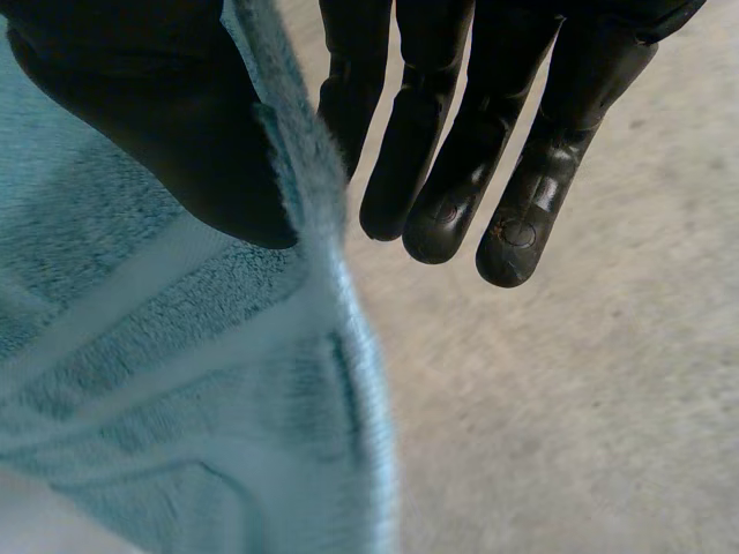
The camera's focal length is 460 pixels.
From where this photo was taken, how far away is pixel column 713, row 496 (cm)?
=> 60.3
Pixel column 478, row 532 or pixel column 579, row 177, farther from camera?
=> pixel column 478, row 532
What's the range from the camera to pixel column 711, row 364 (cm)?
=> 57.9
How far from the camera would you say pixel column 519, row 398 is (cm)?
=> 64.9
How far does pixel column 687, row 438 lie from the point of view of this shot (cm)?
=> 60.0
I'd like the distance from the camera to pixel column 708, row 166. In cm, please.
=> 54.6
